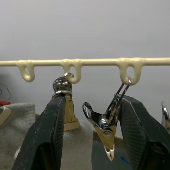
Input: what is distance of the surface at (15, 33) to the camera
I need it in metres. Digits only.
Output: 0.799
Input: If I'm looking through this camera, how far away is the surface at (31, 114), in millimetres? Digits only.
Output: 128
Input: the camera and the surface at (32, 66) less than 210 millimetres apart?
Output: Yep
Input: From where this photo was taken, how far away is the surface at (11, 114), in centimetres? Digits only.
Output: 11.7
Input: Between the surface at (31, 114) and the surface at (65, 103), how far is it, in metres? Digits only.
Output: 0.052
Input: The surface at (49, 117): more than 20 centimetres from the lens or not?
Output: Nope
